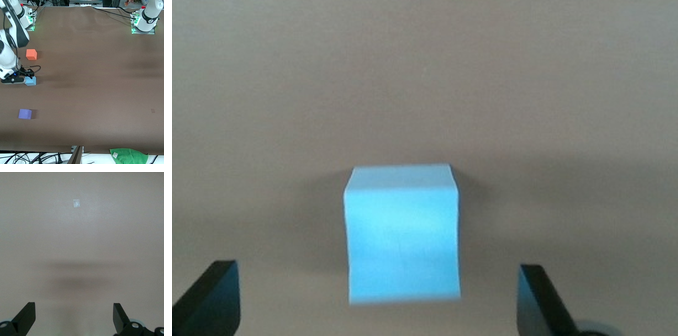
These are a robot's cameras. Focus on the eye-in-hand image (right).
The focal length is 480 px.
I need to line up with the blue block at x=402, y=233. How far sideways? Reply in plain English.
To line the gripper up with the blue block at x=402, y=233, it needs to move 0.5 centimeters to the right.
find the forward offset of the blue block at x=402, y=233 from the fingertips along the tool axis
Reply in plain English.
For the fingertips to be even with the blue block at x=402, y=233, the arm must advance 8.6 centimeters.
